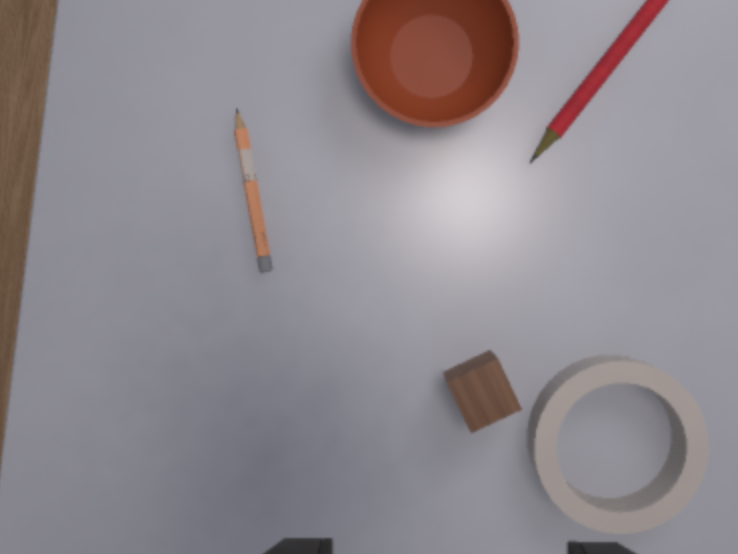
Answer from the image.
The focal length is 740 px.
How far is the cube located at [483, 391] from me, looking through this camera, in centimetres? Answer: The camera is 42.2 centimetres from the cube located at [483, 391].
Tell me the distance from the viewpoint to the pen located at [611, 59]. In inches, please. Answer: Maybe 16.9 inches.
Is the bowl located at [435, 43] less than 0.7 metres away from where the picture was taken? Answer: Yes
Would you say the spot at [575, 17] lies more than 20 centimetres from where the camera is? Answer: Yes
